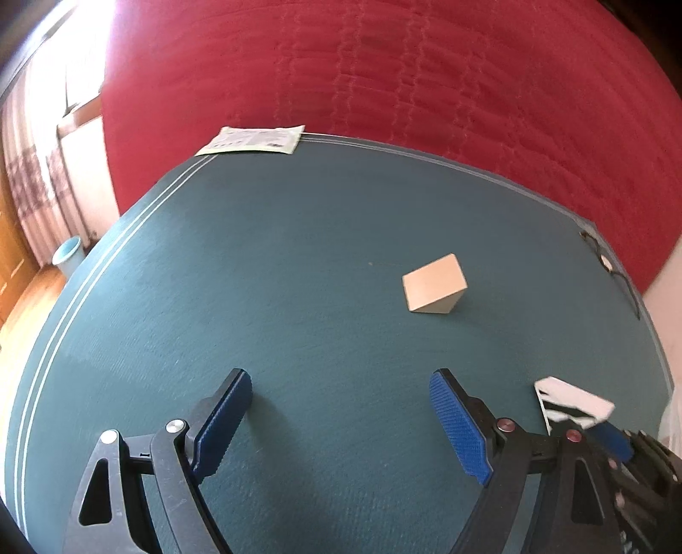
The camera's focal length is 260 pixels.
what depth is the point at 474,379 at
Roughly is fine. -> Roughly 14 centimeters.
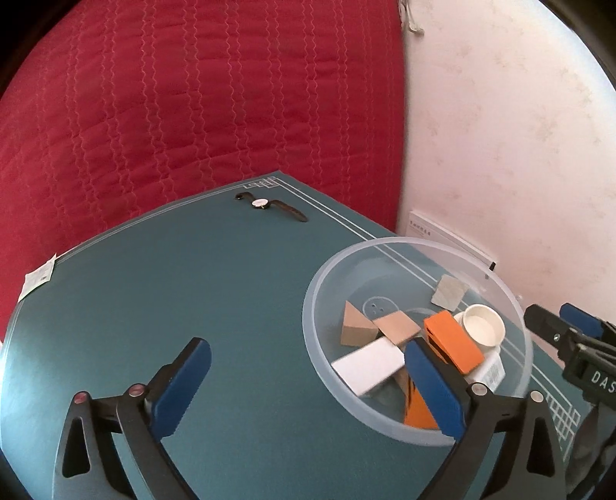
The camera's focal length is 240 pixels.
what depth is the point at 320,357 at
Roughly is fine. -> Roughly 15 centimeters.
